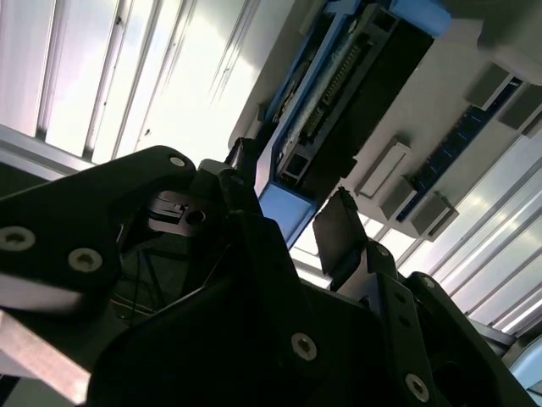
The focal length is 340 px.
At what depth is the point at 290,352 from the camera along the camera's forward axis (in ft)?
0.198

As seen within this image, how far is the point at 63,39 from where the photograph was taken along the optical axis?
0.246 meters

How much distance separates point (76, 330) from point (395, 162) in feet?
0.869

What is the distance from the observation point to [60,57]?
0.829ft

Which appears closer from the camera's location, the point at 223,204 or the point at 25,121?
the point at 223,204

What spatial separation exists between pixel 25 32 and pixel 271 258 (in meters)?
0.278

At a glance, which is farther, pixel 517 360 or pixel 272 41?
pixel 517 360

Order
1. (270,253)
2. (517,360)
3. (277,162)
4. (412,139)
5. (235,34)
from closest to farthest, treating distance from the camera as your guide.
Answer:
(270,253)
(277,162)
(235,34)
(412,139)
(517,360)

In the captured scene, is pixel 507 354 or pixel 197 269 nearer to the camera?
pixel 197 269

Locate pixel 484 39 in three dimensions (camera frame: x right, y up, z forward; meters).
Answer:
(0.079, 0.060, 0.122)

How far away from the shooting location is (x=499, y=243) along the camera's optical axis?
33.9 cm

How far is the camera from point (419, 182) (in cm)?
28.1

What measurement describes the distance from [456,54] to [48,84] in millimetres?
312

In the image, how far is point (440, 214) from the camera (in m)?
0.286

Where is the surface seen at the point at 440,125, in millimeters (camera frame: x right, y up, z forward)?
(138, 62, 269)

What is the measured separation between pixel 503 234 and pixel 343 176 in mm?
293

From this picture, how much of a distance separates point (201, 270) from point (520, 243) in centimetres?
36.6

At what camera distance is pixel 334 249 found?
13.3 cm

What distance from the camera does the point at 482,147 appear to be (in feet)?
0.916

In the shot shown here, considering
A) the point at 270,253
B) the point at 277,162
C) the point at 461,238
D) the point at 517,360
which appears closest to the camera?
the point at 270,253

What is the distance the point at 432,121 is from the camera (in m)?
0.267

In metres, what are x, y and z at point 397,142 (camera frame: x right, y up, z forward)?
(0.102, 0.047, 0.267)

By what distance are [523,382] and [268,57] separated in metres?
0.473
